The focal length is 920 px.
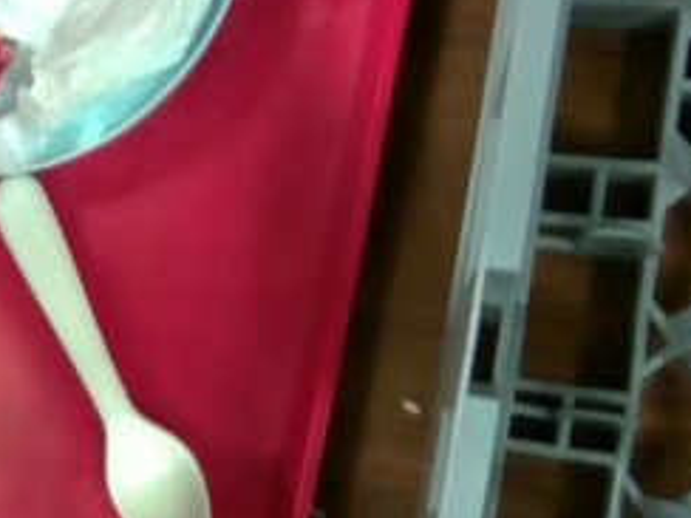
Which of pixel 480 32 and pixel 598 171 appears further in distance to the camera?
pixel 480 32

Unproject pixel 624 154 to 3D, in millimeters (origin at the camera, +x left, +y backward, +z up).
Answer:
(-86, -322, 32)

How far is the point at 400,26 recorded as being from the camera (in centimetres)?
32.8

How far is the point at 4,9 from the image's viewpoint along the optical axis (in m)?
0.332

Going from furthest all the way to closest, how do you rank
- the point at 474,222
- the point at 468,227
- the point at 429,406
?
the point at 429,406 → the point at 468,227 → the point at 474,222

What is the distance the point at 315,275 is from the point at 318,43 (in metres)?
0.084

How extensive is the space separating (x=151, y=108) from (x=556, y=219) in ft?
0.481

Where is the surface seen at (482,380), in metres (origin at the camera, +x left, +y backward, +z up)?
(-0.030, -0.219, -0.028)

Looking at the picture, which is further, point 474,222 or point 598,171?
point 598,171

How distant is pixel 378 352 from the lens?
1.046 feet

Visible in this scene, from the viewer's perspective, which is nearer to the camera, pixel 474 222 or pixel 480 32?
pixel 474 222

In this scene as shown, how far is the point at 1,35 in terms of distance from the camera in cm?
33.1

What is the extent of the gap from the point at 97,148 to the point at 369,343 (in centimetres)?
12.5

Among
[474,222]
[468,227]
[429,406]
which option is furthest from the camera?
[429,406]

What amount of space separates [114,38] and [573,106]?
157mm

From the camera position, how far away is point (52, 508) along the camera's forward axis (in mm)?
315

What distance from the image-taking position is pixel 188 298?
1.069 feet

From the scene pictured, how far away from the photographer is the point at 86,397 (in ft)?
1.054

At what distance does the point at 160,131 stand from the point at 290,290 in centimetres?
7.8

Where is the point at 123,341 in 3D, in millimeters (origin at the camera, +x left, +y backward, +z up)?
(80, -325, -29)

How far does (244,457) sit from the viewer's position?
312 mm

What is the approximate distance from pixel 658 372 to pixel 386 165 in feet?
0.359

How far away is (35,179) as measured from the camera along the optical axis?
0.332 metres
